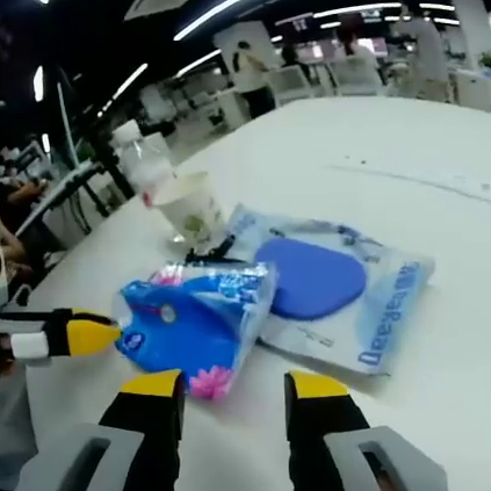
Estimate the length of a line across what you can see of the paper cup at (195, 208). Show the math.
Actual size ≈ 5.4 cm
Edges: (169, 219), (214, 202)
Size in pixels = √((214 - 169)² + (219 - 202)²) = 48 px
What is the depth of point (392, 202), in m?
0.236
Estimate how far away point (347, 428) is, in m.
0.062
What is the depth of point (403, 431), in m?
0.091
